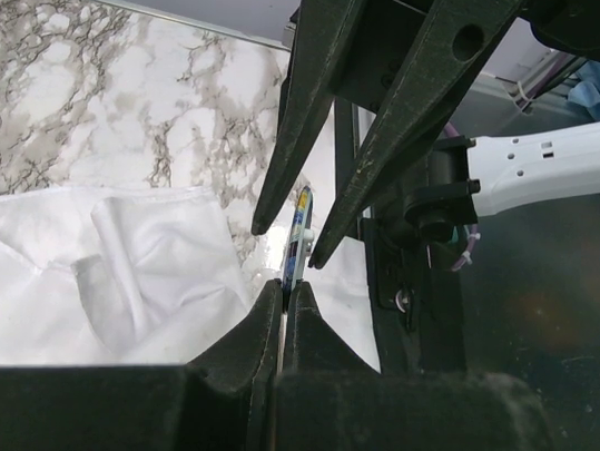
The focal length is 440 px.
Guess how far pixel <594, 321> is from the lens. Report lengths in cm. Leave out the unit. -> 57.5
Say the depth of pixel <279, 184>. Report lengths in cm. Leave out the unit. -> 14.2
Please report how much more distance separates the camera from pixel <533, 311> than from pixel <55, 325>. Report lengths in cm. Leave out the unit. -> 18.2
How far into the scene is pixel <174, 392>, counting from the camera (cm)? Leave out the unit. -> 3.5
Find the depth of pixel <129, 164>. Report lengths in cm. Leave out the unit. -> 46.5
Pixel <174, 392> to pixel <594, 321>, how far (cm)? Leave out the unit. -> 68.9
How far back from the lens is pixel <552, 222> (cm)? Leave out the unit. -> 62.2
